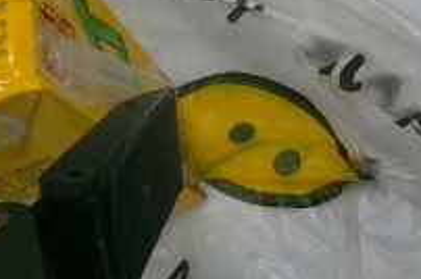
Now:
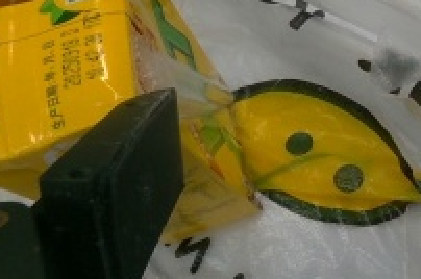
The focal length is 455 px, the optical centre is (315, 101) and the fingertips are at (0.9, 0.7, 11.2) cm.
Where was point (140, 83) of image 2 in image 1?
[46, 64]
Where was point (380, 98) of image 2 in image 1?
[314, 84]
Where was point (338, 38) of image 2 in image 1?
[273, 29]
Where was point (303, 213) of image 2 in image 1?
[245, 199]
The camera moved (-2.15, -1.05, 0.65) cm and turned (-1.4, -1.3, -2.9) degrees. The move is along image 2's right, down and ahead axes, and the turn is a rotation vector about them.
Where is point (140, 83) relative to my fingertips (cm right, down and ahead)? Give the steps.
Same point in image 1: (46, 64)
Lens distortion: small
With the camera's turn undone = (46, 64) rotated by (1.4, 1.3, 2.9) degrees = (62, 40)
Parallax in x = 62 - 140 = -78 px
Pixels from centre = 62 - 315 = -253 px
Depth = (focal length × move right - pixels from centre × move ahead) / parallax = (455 × (-2.15) - (-253) × 0.65) / (-78) = (-978.25 - (-164.45)) / (-78) = -813.8 / (-78) = 10.4 cm
Right of the camera = (x - centre x) × depth / focal length = (140 - 315) × 10.4 / 455 = -4.0 cm
Down from the camera = (y - centre y) × depth / focal length = (83 - 101) × 10.4 / 455 = -0.4 cm
Offset = (right, down, depth) - fingertips = (-4.0, -0.4, 10.4) - (0.9, 0.7, 11.2) = (-4.9, -1.1, -0.8) cm
Between the fingers? maybe
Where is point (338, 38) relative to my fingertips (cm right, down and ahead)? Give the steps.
Same point in image 1: (273, 29)
Lens distortion: small
With the camera's turn undone = (273, 29) rotated by (1.4, 1.3, 2.9) degrees = (287, 16)
Parallax in x = 287 - 338 = -51 px
Pixels from centre = 287 - 315 = -28 px
Depth = (focal length × move right - pixels from centre × move ahead) / parallax = (455 × (-2.15) - (-28) × 0.65) / (-51) = (-978.25 - (-18.2)) / (-51) = -960.05 / (-51) = 18.8 cm
Right of the camera = (x - centre x) × depth / focal length = (338 - 315) × 18.8 / 455 = 1.0 cm
Down from the camera = (y - centre y) × depth / focal length = (38 - 101) × 18.8 / 455 = -2.6 cm
Offset = (right, down, depth) - fingertips = (1.0, -2.6, 18.8) - (0.9, 0.7, 11.2) = (0.1, -3.3, 7.6) cm
Between the fingers? no
